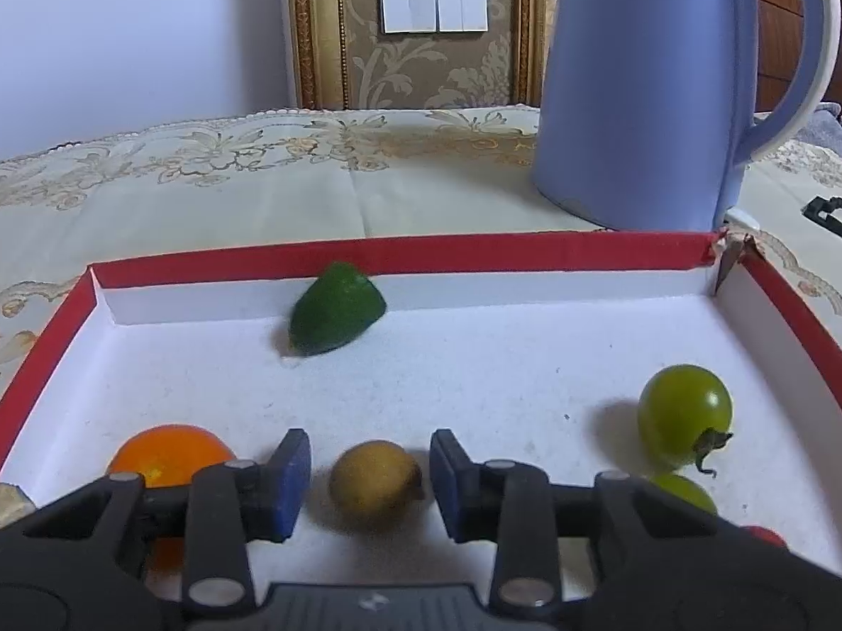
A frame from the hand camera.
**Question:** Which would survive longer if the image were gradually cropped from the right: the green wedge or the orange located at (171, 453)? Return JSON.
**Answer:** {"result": "the orange"}

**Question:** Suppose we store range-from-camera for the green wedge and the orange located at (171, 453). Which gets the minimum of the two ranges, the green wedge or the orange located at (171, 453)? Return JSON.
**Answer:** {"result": "the orange"}

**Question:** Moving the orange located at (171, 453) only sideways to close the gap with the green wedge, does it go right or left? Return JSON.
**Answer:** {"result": "right"}

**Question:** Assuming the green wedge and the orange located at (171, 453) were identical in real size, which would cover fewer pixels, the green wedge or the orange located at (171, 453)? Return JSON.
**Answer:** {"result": "the green wedge"}

